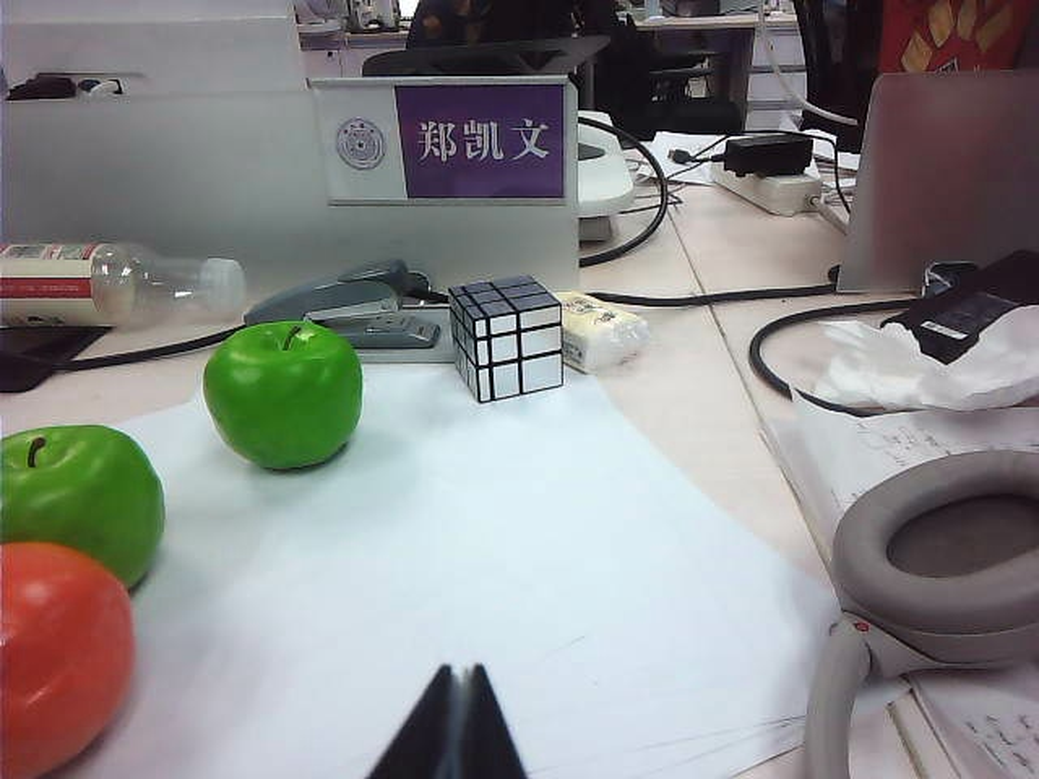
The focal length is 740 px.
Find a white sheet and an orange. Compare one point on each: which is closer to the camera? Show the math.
White sheet: pixel (487, 550), depth ≈ 34.2 cm
Orange: pixel (57, 658), depth ≈ 22.5 cm
Comparison: 22.5 < 34.2
Answer: orange
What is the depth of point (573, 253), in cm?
58.3
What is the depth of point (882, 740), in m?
0.251
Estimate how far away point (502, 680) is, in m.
0.280
